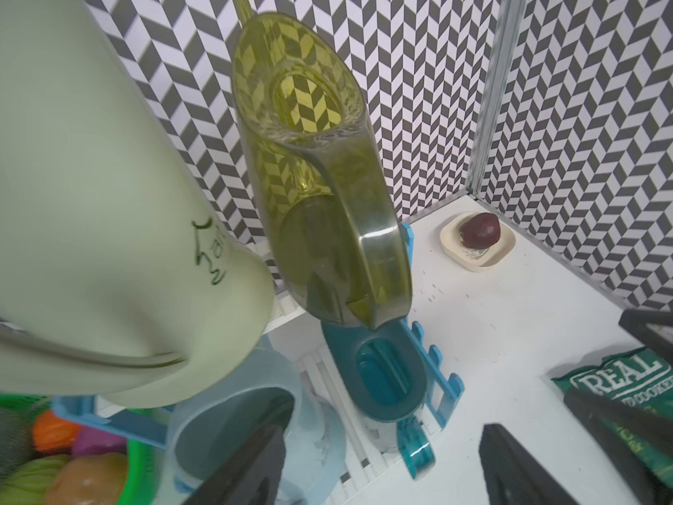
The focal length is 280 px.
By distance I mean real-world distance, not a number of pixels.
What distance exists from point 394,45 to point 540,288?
0.508 meters

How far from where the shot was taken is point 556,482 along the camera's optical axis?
6.2 cm

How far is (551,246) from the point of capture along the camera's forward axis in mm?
655

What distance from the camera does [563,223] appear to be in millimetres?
608

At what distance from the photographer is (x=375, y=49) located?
0.475 meters

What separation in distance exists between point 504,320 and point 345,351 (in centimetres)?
36.5

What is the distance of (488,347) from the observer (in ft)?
1.579

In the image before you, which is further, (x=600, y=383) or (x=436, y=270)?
(x=436, y=270)

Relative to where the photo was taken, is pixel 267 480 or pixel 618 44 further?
pixel 618 44

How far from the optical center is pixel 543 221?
652mm

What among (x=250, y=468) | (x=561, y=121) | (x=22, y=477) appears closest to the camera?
(x=250, y=468)

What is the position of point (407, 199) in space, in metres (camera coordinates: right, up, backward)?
(0.191, 0.129, -0.736)

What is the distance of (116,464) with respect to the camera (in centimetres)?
37.0

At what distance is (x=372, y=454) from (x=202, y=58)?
559 millimetres

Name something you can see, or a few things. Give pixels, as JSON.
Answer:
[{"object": "cream jug", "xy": [68, 218]}, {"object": "olive-green jug", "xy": [330, 218]}]

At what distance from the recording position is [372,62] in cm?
48.8

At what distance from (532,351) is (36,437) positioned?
2.459 ft

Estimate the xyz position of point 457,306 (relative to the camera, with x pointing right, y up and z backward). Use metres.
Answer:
(0.242, -0.101, -0.541)
